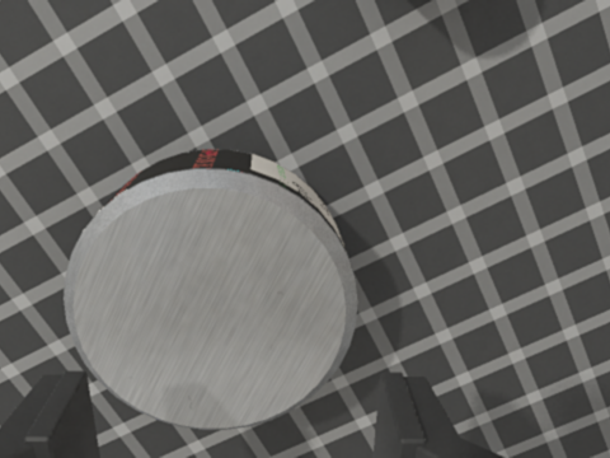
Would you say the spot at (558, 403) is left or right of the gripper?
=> right
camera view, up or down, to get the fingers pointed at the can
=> up
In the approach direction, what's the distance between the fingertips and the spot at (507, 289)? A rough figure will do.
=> 3 inches
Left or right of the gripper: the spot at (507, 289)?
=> right
